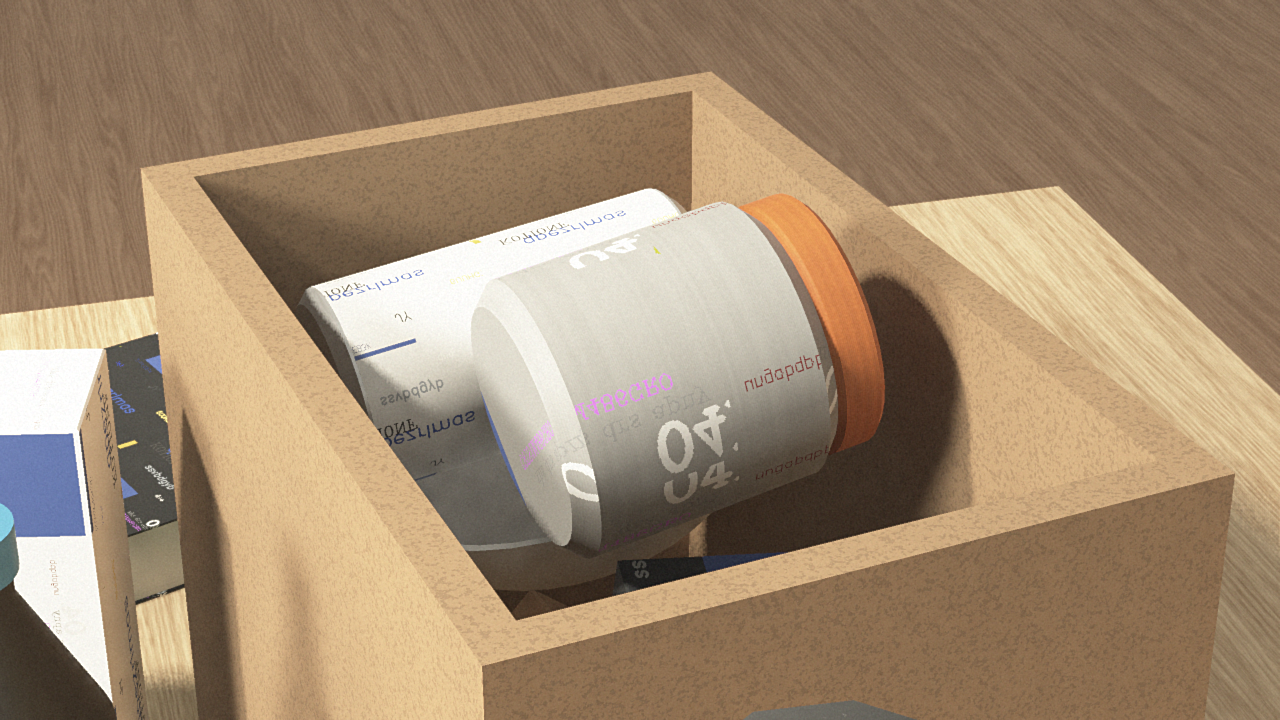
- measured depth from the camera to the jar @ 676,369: 66.6 centimetres.
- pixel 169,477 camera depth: 98.9 centimetres.
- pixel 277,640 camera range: 73.9 centimetres.
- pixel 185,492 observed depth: 82.7 centimetres.
